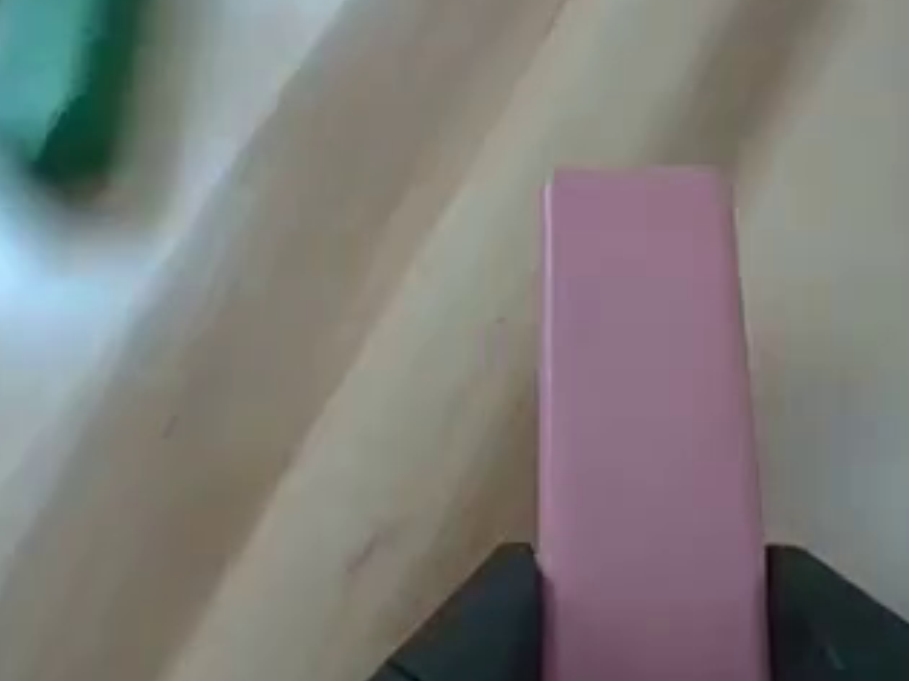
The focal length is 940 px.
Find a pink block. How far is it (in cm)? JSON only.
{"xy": [653, 546], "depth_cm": 9.9}
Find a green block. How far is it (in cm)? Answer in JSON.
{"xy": [64, 24], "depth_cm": 16.7}
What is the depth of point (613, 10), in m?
0.165
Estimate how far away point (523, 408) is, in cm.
13.7
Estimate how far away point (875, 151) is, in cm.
14.3
